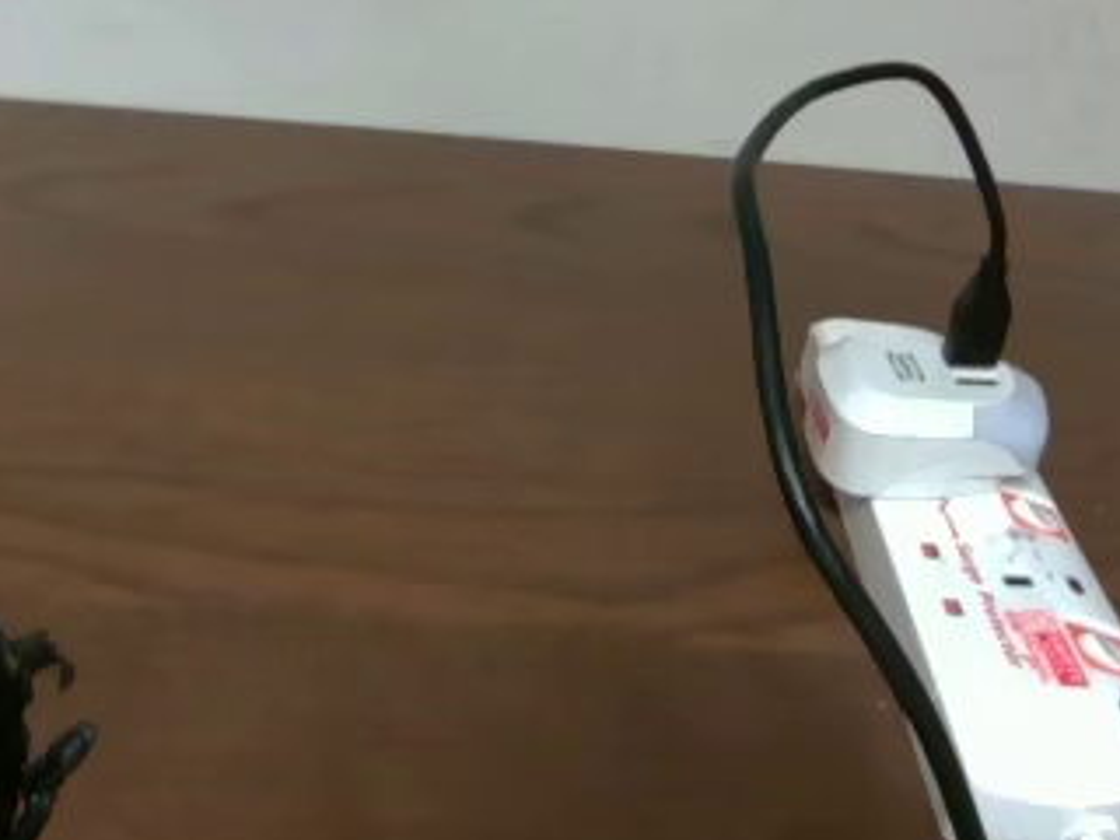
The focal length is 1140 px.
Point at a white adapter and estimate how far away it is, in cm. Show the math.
Pixel: (925, 428)
Endpoints: (889, 326), (1080, 834)
Apparent span = sqrt((1080 - 889)^2 + (834 - 326)^2) = 543 px
Physical span: about 15.3 cm
Depth = focal length * physical span / apparent span = 1140 * 15.3 / 543 = 32.1 cm
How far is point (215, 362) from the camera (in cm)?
42.1
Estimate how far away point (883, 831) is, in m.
0.274
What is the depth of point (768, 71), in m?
0.606
